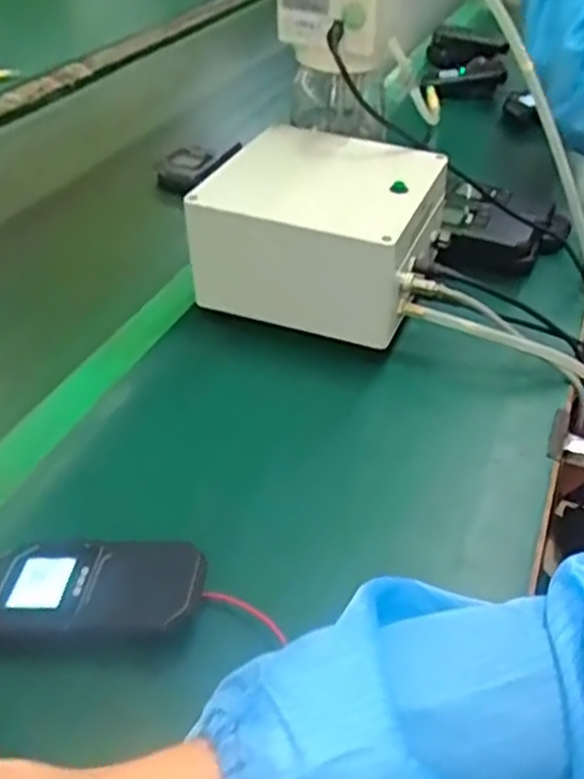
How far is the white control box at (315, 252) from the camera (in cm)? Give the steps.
Edge pixels: (187, 193), (429, 252)
Physical size ~ 20.0 cm
Size in the image = sqrt((429 - 187)**2 + (252 - 193)**2) = 249 px
Focal length ~ 760 px
Distance = focal length * physical size / size in the image = 760 * 20.0 / 249 = 61.0 cm
